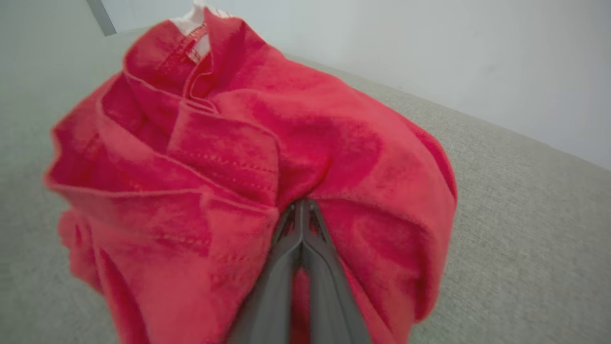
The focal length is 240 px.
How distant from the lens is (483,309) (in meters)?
0.106

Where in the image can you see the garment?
[268,157]

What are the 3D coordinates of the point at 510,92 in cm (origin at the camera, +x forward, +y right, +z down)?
(31.0, 27.7, -10.7)

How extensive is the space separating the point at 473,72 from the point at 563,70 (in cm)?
9.4

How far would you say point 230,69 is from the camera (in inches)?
4.64

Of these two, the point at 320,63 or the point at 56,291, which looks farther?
the point at 320,63

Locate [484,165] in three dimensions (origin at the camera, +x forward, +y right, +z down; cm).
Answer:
(16.9, 13.0, -0.5)

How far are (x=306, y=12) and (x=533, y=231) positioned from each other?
0.460 metres

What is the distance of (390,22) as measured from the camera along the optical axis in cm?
35.2

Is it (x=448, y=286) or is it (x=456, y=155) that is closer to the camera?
(x=448, y=286)

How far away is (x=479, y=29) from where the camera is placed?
0.955ft

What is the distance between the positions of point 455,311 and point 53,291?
198 millimetres

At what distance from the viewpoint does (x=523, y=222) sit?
0.457 ft

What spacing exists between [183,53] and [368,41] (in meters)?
0.360

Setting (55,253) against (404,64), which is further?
(404,64)

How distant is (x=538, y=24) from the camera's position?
253 millimetres

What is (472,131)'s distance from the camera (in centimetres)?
20.0

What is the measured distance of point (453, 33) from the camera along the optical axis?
12.23 inches
